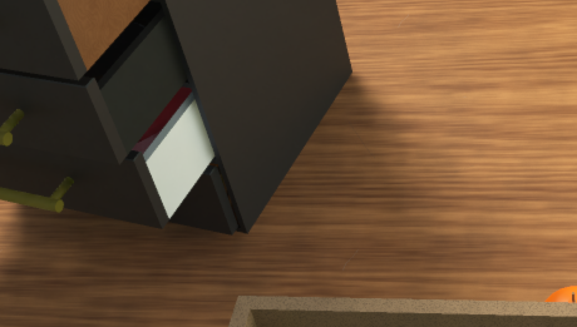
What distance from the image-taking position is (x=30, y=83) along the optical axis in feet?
2.978

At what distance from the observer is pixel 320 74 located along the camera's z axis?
1.198m

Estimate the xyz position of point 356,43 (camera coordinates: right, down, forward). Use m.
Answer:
(0.077, -0.137, 1.303)

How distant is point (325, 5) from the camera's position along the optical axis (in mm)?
1183

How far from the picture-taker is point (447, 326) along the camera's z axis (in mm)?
846

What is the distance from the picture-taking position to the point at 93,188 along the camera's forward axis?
1005 millimetres

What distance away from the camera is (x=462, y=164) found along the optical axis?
3.676 ft

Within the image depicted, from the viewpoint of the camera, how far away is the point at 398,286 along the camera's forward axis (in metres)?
1.025

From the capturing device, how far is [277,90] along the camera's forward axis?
1123 mm

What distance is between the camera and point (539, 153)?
3.634 feet
